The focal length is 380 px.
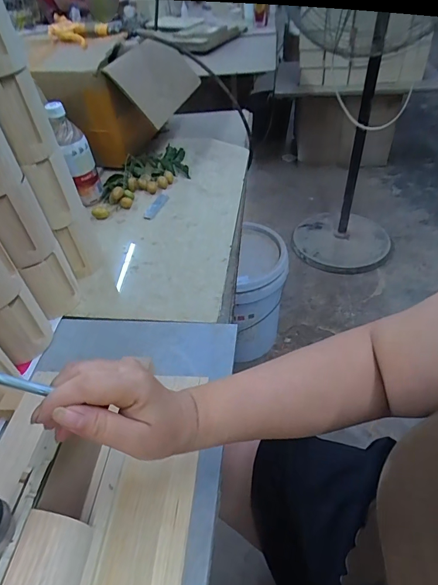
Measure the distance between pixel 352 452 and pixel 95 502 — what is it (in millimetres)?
296

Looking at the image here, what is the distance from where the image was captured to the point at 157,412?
265 mm

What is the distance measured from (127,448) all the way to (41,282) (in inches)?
13.25

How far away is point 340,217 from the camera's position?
1.653 m

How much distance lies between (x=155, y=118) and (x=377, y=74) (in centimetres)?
140.2

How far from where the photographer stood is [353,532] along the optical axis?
39.7 cm

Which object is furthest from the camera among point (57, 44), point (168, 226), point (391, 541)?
point (57, 44)

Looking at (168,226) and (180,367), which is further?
(168,226)

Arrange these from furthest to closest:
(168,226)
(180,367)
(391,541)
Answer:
(168,226) > (180,367) > (391,541)

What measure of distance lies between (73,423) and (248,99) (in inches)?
98.81

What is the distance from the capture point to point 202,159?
32.55 inches

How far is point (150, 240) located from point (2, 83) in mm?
307

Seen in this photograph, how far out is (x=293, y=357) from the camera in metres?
0.337

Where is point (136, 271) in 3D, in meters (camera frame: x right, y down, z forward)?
(-0.133, -0.034, 0.618)

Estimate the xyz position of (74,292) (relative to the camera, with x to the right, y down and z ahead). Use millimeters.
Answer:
(-215, 0, 567)

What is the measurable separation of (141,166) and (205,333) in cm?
45.1

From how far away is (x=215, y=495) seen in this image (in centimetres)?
36.6

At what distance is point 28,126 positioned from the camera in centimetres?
46.4

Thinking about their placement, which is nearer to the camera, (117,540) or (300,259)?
(117,540)

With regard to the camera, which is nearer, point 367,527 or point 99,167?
point 367,527

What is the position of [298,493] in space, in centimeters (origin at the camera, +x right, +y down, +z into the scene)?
(9.1, 22.9, 43.5)

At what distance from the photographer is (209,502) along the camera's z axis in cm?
36.3

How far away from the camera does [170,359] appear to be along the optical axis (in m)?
0.492
